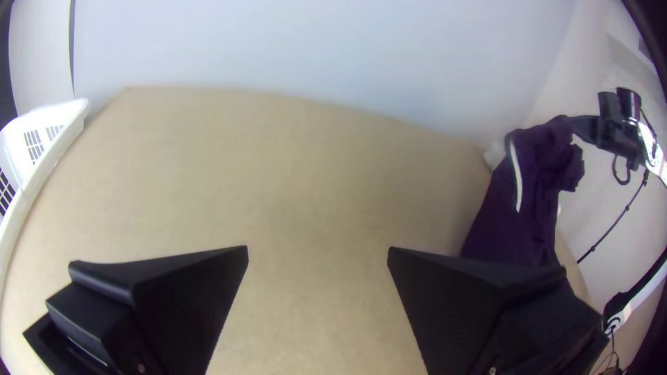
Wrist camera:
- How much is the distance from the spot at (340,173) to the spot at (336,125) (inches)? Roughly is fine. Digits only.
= 5
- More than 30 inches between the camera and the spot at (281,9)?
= nope
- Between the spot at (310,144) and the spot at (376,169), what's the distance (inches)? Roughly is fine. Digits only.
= 4
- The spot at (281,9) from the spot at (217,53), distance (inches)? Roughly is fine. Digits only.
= 6
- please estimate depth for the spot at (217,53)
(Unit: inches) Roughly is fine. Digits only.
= 15
